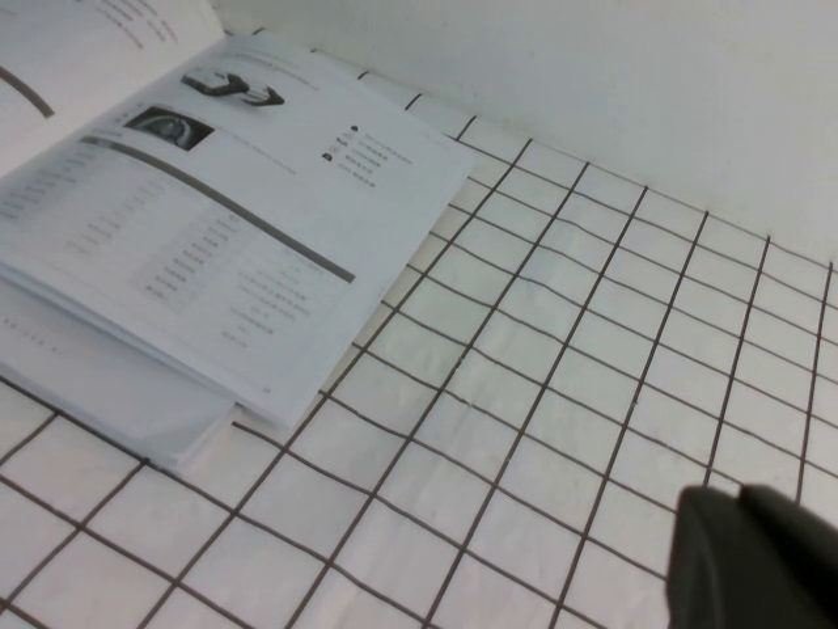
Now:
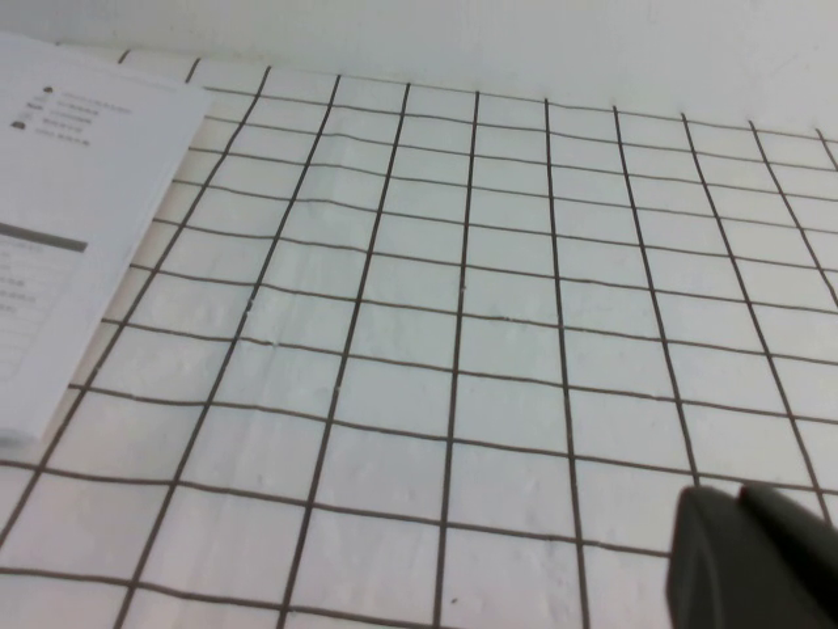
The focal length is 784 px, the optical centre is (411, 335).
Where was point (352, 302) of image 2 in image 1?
[539, 386]
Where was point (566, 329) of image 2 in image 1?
[713, 472]
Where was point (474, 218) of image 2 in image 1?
[665, 338]
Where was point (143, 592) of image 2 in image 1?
[334, 572]
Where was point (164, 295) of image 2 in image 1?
[397, 333]
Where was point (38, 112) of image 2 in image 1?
[344, 147]
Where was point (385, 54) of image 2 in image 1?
[635, 157]
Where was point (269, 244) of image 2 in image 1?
[486, 312]
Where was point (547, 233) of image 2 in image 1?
[726, 374]
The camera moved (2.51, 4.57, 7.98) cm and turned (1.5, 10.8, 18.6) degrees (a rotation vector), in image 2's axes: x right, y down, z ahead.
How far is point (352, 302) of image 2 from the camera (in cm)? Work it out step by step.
Same point in image 1: (539, 386)
Lens distortion: small
Corrected for the turn = (539, 386) rotated by (-1.5, -10.8, -18.6) degrees = (405, 386)
Disparity in y = 386 - 302 = 84 px
Pixels from centre = 386 - 335 = 51 px
Depth = (focal length × move down - pixels from centre × move ahead) / disparity = (784 × 4.57 - 51 × 7.98) / 84 = (3582.88 - 406.98) / 84 = 3175.9 / 84 = 37.8 cm
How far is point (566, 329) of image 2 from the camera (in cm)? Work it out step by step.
Same point in image 1: (713, 472)
Lens distortion: small
Corrected for the turn = (713, 472) rotated by (-1.5, -10.8, -18.6) degrees = (585, 409)
Disparity in y = 409 - 329 = 80 px
Pixels from centre = 409 - 335 = 74 px
Depth = (focal length × move down - pixels from centre × move ahead) / disparity = (784 × 4.57 - 74 × 7.98) / 80 = (3582.88 - 590.52) / 80 = 2992.36 / 80 = 37.4 cm
